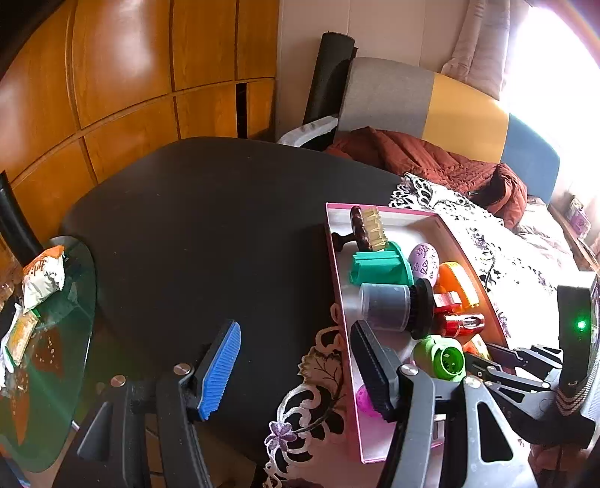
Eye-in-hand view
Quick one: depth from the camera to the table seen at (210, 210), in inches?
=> About 13.5in.
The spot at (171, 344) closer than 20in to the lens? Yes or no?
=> Yes.
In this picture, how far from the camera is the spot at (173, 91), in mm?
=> Maybe 596mm.
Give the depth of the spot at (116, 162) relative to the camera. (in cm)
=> Its depth is about 53.6cm.
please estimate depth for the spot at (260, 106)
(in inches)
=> Its depth is about 41.9in.
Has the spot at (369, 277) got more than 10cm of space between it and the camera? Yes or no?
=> Yes.
